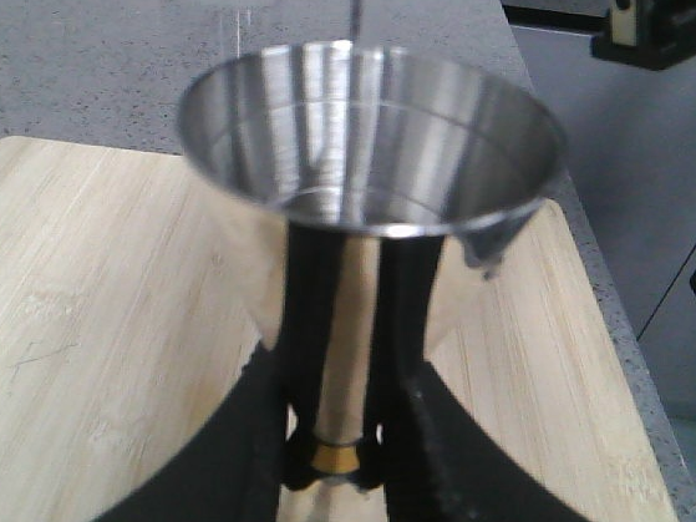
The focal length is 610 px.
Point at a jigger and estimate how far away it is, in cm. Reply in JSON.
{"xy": [377, 176], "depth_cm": 13.0}
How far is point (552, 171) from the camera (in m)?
0.097
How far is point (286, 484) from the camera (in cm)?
7.1
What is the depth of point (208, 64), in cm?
42.5
